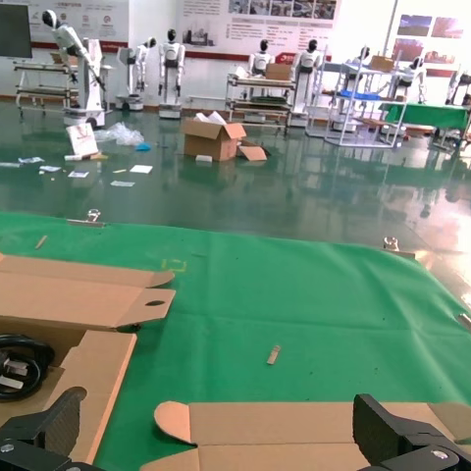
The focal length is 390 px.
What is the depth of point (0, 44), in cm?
544.8
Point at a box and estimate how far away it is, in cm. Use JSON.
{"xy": [212, 139], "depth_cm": 401.5}
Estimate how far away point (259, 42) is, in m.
5.380
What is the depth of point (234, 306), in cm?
53.4
